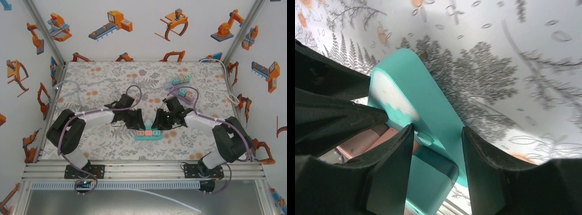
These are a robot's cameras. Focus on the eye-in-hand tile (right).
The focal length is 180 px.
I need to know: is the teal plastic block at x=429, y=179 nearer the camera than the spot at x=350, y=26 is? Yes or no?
Yes.

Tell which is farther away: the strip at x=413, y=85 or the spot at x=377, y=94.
spot at x=377, y=94

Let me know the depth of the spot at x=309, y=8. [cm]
24

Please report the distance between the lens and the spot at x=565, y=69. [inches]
4

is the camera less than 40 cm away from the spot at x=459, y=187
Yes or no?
Yes.

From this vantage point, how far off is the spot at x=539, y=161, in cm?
14

